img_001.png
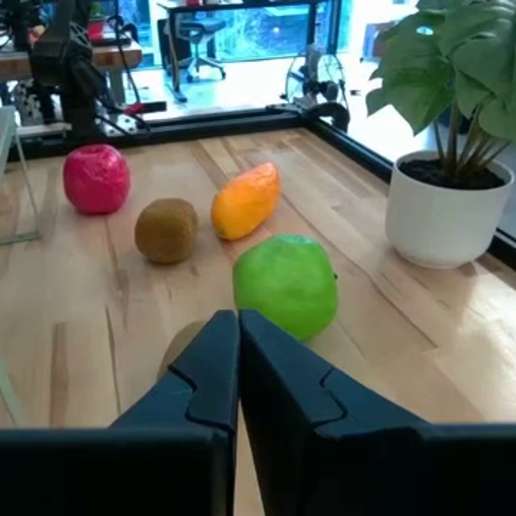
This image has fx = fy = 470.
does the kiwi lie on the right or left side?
left
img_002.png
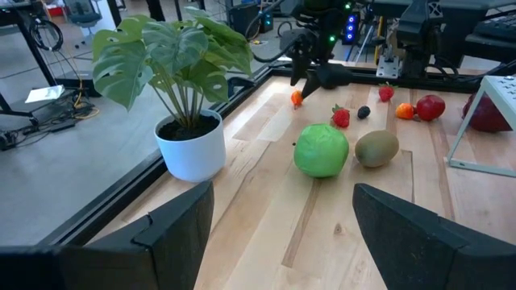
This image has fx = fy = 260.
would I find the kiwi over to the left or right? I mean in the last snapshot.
right
